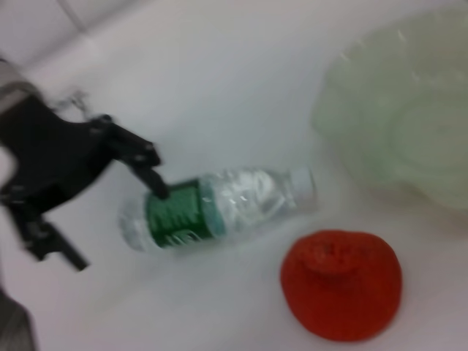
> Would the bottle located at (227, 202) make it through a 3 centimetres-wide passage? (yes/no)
no
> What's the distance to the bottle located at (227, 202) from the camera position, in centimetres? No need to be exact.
~39 centimetres
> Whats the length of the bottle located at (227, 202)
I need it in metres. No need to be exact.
~0.18 metres
